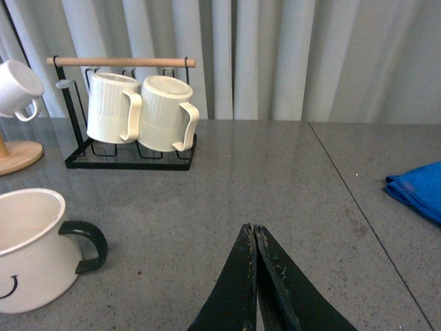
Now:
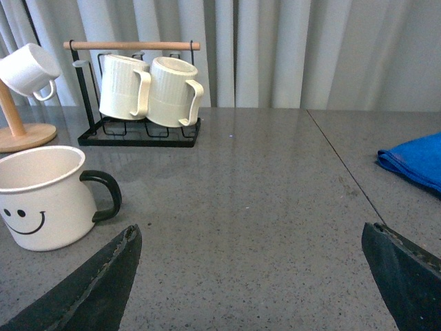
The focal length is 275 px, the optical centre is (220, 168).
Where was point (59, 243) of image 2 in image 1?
[37, 304]
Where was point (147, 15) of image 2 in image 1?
[139, 23]
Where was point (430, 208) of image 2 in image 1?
out of view
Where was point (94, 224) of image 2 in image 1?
[77, 275]
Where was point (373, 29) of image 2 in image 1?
[379, 39]
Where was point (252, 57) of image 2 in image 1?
[251, 67]
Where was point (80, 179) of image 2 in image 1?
[60, 233]
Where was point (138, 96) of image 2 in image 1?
[128, 120]
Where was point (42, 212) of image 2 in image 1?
[14, 277]
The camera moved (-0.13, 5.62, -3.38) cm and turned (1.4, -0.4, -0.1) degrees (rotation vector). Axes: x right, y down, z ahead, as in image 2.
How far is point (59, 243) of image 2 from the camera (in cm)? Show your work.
In image 1: (37, 304)
Lens distortion: small
Corrected for the turn = (37, 304) rotated by (-1.4, 0.4, 0.1) degrees = (37, 311)
Disparity in y = 311 - 243 = 68 px
Pixels from centre = 311 - 168 = 143 px
Depth = (focal length * move down - pixels from centre * move ahead) / disparity = (275 * 5.62 - 143 * (-3.38)) / 68 = (1545.5 - (-483.34)) / 68 = 2028.84 / 68 = 29.8 cm
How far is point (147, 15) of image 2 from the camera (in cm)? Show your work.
In image 1: (139, 23)
Lens distortion: small
Corrected for the turn = (139, 23) rotated by (-1.4, 0.4, 0.1) degrees = (142, 32)
Disparity in y = 32 - 15 = 17 px
Pixels from centre = 32 - 168 = -136 px
Depth = (focal length * move down - pixels from centre * move ahead) / disparity = (275 * 5.62 - (-136) * (-3.38)) / 17 = (1545.5 - 459.68) / 17 = 1085.82 / 17 = 63.9 cm
